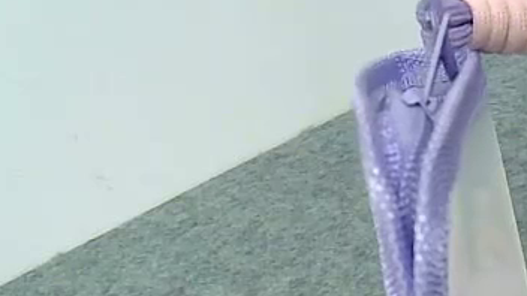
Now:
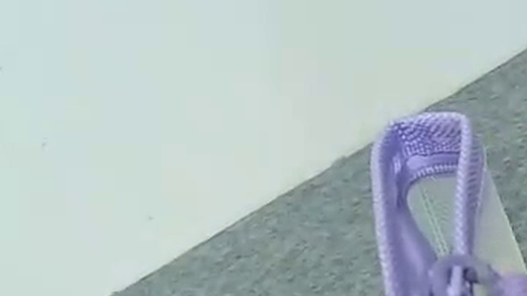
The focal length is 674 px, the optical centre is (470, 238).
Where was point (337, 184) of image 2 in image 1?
[303, 155]
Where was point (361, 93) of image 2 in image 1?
[334, 61]
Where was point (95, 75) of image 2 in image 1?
[48, 21]
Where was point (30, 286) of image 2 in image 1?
out of view
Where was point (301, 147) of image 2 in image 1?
[267, 113]
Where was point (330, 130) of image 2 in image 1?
[298, 98]
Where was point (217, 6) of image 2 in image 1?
out of view
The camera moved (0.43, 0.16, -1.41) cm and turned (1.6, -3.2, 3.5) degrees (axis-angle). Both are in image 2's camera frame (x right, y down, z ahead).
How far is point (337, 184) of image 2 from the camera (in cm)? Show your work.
Same point in image 1: (303, 155)
Lens distortion: small
Corrected for the turn = (303, 155) rotated by (-1.6, 3.2, -3.5) degrees = (339, 184)
Shift in x = 339 - 337 = 2 px, too small to triangulate
Depth by eye ≈ 56.9 cm
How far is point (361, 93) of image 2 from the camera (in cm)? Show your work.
Same point in image 1: (334, 61)
Lens distortion: small
Corrected for the turn = (334, 61) rotated by (-1.6, 3.2, -3.5) degrees = (364, 90)
Shift in x = 364 - 361 = 3 px, too small to triangulate
Depth by eye ≈ 59.2 cm
